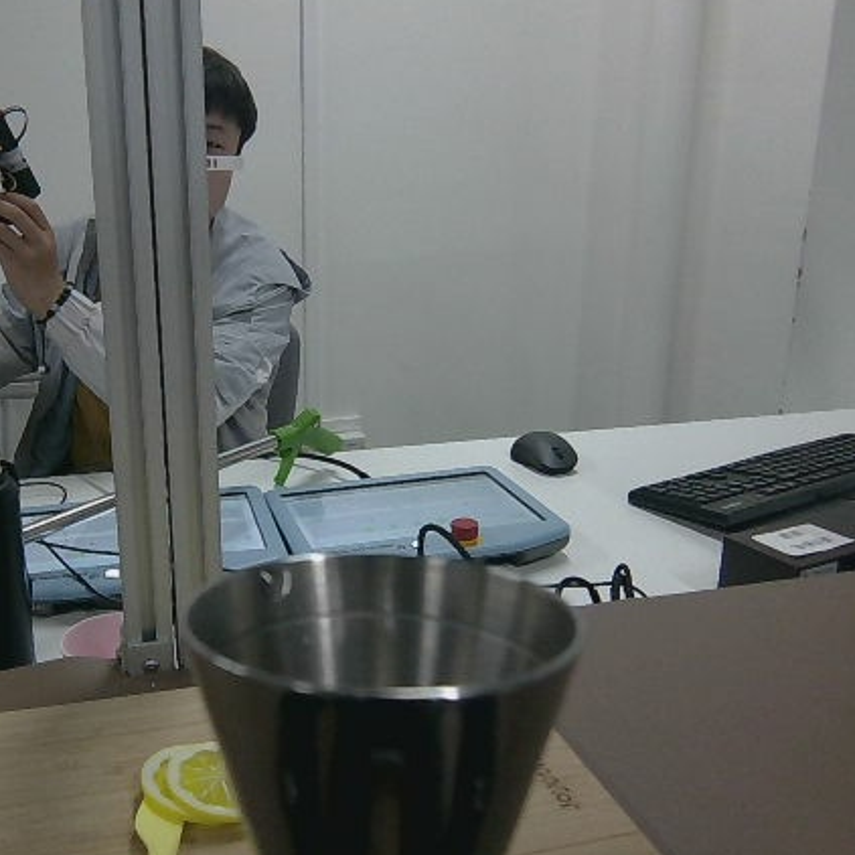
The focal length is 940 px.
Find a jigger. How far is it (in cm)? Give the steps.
Pixel: (345, 793)
Edge pixels: (217, 734), (548, 734)
Size in pixels = 548 − 217 = 331 px
Real size ≈ 5.2 cm
Depth = focal length × real size / size in pixels = 940 × 5.2 / 331 = 14.8 cm
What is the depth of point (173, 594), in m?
0.584
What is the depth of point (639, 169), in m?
2.426
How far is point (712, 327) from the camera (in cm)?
227.9
